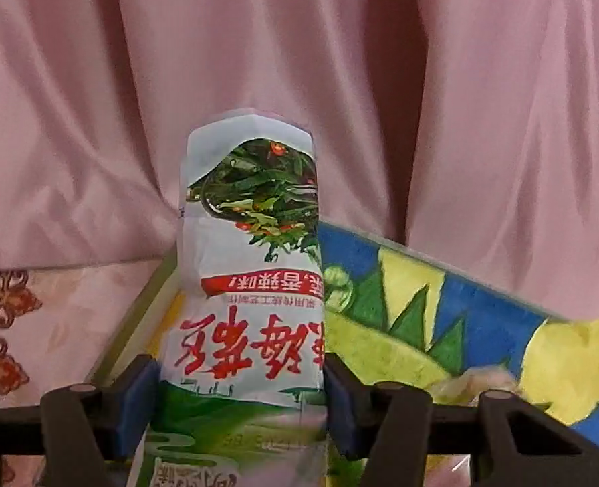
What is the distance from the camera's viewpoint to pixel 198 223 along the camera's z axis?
149 millimetres

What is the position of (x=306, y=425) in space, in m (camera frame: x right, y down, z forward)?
(0.003, 0.046, 0.121)

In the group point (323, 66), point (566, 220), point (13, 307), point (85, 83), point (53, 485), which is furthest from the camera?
point (566, 220)

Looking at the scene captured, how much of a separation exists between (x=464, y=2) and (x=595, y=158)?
8.92 inches

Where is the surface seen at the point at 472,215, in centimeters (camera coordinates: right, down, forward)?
(15.5, -2.4, 42.4)

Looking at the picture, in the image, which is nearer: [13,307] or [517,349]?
[13,307]

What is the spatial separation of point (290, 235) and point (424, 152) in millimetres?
269

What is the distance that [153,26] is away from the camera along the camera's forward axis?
297 mm

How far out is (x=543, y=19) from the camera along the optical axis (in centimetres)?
36.3

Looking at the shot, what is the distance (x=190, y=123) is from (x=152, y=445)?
0.924ft

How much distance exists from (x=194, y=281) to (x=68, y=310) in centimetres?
14.3

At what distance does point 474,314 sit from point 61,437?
1.097 feet

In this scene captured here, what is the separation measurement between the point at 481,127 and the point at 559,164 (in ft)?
0.367

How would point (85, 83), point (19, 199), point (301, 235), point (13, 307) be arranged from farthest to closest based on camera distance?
point (85, 83) > point (19, 199) > point (13, 307) > point (301, 235)

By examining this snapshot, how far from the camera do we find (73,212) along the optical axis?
1.030 ft

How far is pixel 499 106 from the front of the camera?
37.9 cm

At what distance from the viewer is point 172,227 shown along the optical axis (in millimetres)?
352

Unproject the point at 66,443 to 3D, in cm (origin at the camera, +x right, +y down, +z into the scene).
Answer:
(-3.8, 3.4, 7.2)

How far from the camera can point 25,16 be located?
0.994 feet

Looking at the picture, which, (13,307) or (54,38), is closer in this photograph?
(13,307)

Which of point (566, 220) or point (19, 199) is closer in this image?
point (19, 199)

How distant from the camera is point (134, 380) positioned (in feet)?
0.355

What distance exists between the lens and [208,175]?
0.158 metres
